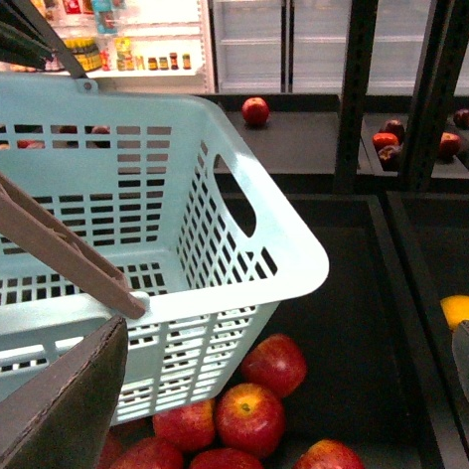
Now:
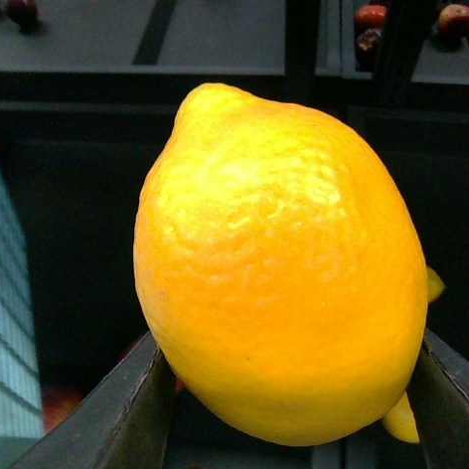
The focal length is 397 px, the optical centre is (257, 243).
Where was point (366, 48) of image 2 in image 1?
[385, 158]
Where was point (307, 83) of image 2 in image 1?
[353, 179]
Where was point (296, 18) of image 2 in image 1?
[345, 131]
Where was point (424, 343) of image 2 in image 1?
on the gripper
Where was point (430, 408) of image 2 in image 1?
on the gripper
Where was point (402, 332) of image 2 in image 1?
moved
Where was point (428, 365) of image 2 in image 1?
on the gripper
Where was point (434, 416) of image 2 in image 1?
on the gripper
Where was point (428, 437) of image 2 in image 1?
on the gripper
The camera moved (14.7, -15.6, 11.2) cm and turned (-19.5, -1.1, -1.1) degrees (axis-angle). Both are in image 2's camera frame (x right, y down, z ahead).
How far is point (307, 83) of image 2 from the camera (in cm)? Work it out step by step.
Match in image 1: (353, 179)
Lens distortion: small
Corrected for the turn = (353, 179) rotated by (19.5, 1.1, 1.1) degrees = (376, 28)
Disparity in x = 376 − 307 = 69 px
Pixels from centre = 376 − 257 = 119 px
Depth = (focal length × move right − pixels from centre × move ahead) / disparity = (397 × 14.7 − 119 × 11.2) / 69 = (5835.9 − 1332.8) / 69 = 4503.1 / 69 = 65.3 cm
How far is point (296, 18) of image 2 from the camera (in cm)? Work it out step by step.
Match in image 1: (345, 131)
Lens distortion: small
Corrected for the turn = (345, 131) rotated by (19.5, 1.1, 1.1) degrees = (374, -36)
Disparity in x = 374 − 296 = 78 px
Pixels from centre = 374 − 257 = 117 px
Depth = (focal length × move right − pixels from centre × move ahead) / disparity = (397 × 14.7 − 117 × 11.2) / 78 = (5835.9 − 1310.4) / 78 = 4525.5 / 78 = 58.0 cm
